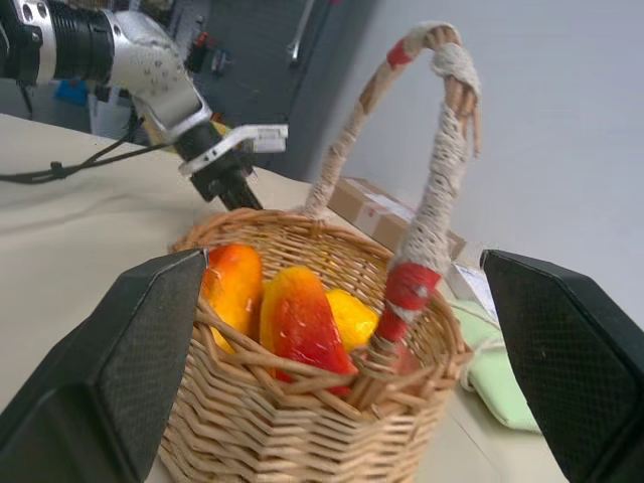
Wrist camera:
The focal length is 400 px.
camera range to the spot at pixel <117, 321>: 6cm
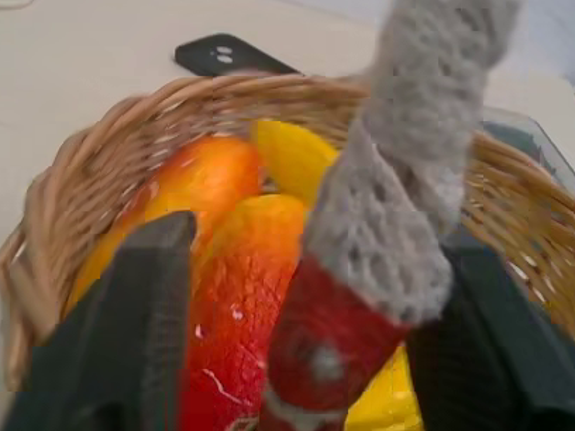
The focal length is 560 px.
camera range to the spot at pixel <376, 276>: 6cm
